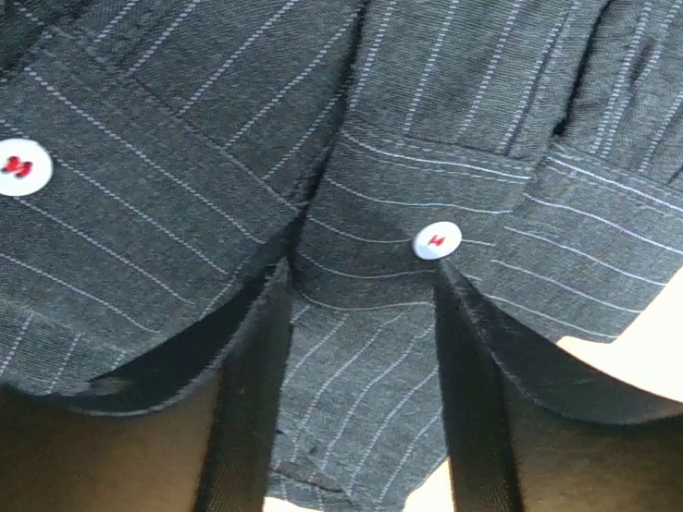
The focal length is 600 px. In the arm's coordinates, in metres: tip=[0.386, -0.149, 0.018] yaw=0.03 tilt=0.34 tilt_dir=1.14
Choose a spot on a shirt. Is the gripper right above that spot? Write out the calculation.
Shirt: pixel (515, 47)
Spot straight below the gripper: (362, 271)
Gap right in the picture: about 0.030 m
Gap up in the picture: about 0.058 m
Picture right, in the arm's axes = (cos(yaw), sin(yaw)) = (cos(0.03), sin(0.03)) = (1.000, 0.030)
Picture up, in the arm's axes = (-sin(yaw), cos(yaw)) = (-0.030, 1.000)
Move = gap right * picture right + gap up * picture up = 0.030 * (1.000, 0.030) + 0.058 * (-0.030, 1.000) = (0.028, 0.059) m
Goal = tip + move = (0.386, -0.149) + (0.028, 0.059) = (0.414, -0.090) m
Length of the move = sqrt(0.028^2 + 0.059^2) = 0.065 m
Lined up (within 0.02 m)? 0.065 >= 0.02, so no
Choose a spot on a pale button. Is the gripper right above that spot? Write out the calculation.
Pale button: pixel (13, 163)
Spot straight below the gripper: (362, 271)
Gap right in the picture: about -0.066 m
Gap up in the picture: about 0.042 m
Picture right, in the arm's axes = (cos(yaw), sin(yaw)) = (cos(0.03), sin(0.03)) = (1.000, 0.030)
Picture up, in the arm's axes = (-sin(yaw), cos(yaw)) = (-0.030, 1.000)
Move = gap right * picture right + gap up * picture up = -0.066 * (1.000, 0.030) + 0.042 * (-0.030, 1.000) = (-0.067, 0.040) m
Goal = tip + move = (0.386, -0.149) + (-0.067, 0.040) = (0.319, -0.109) m
Length of the move = sqrt((-0.067)^2 + 0.040^2) = 0.078 m
Lined up (within 0.02 m)? 0.078 >= 0.02, so no
